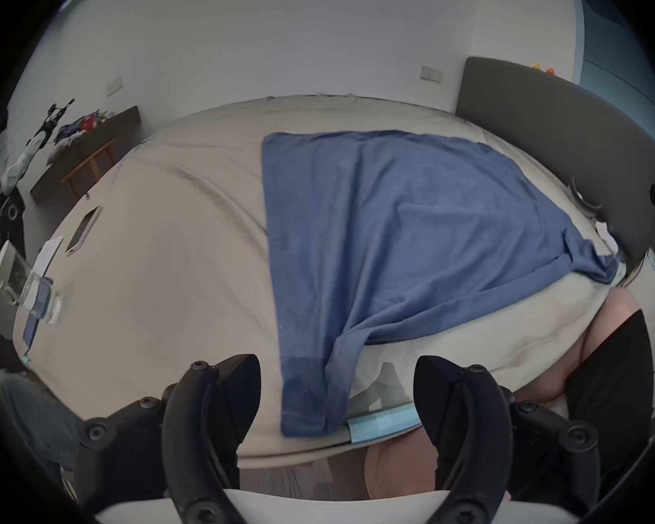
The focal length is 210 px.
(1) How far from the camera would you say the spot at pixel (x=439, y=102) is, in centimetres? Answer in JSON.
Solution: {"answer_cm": 107.5}
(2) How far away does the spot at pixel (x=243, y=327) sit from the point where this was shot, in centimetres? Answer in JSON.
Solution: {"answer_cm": 16.3}
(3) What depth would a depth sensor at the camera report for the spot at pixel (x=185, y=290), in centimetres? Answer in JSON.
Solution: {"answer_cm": 18.0}
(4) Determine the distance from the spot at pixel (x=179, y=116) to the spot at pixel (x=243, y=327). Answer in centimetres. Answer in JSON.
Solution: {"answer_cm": 157.1}
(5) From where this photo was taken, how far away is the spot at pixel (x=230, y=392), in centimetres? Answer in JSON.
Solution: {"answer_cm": 7.2}
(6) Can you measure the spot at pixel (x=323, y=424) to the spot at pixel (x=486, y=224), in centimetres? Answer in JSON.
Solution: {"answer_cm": 31.0}
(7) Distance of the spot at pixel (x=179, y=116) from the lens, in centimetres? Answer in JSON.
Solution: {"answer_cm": 94.9}
